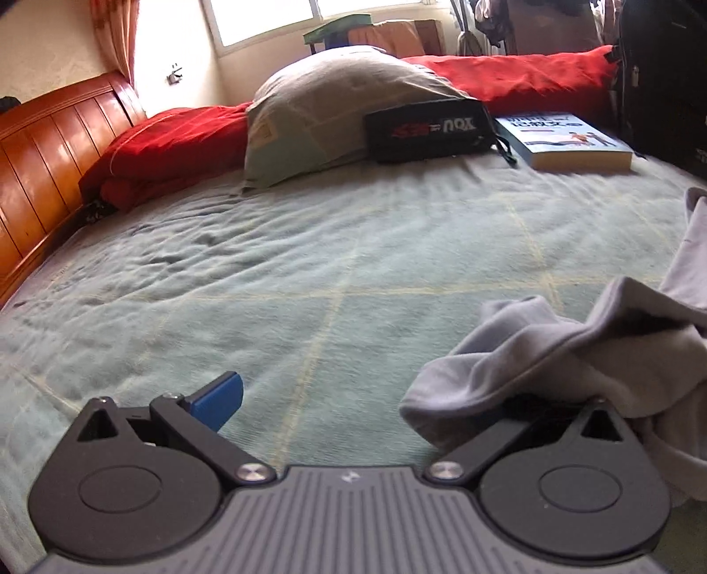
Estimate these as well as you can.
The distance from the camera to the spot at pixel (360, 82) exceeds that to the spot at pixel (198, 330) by 242mm.
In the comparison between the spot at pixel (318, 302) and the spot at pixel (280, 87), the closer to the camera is the spot at pixel (318, 302).
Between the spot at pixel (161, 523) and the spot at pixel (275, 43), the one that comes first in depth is the spot at pixel (161, 523).
